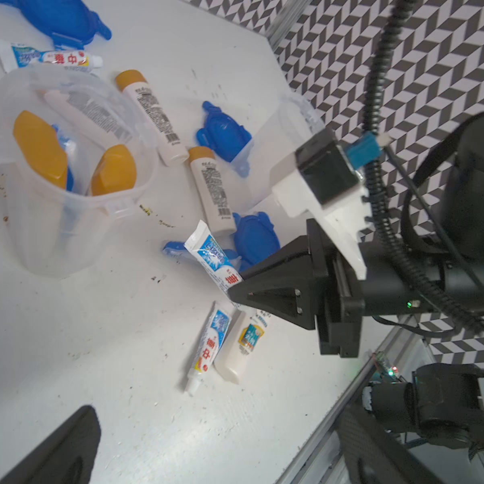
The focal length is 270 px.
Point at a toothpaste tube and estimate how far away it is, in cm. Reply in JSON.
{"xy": [220, 318], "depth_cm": 32.3}
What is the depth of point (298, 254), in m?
0.22
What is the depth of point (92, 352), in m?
0.24
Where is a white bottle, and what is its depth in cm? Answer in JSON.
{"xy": [203, 165], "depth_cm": 36.9}
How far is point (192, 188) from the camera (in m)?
0.38
